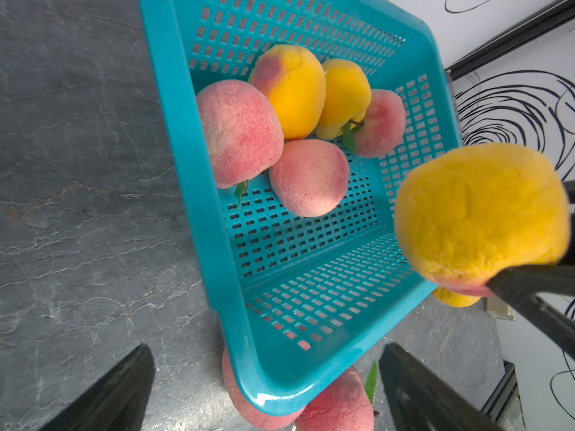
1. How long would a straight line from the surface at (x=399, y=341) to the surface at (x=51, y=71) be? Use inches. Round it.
19 inches
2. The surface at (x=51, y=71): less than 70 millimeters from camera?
no
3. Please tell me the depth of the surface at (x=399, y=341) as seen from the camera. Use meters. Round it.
0.37 meters
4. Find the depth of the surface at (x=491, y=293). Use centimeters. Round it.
14 centimeters
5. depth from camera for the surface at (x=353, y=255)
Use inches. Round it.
11 inches
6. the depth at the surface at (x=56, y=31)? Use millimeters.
162 millimeters
